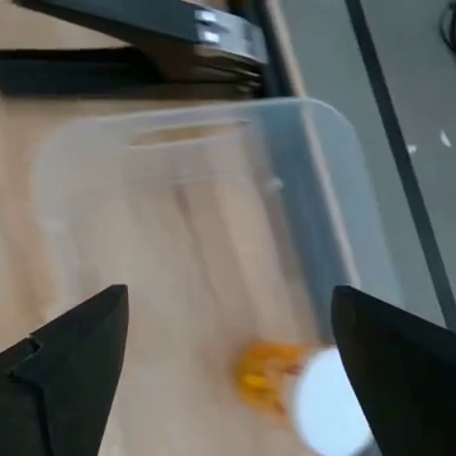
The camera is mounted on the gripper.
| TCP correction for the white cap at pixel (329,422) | right 4 cm, down 8 cm |
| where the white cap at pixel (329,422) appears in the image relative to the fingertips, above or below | below |
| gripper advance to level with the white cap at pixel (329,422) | 4 cm |
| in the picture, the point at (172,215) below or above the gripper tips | above |
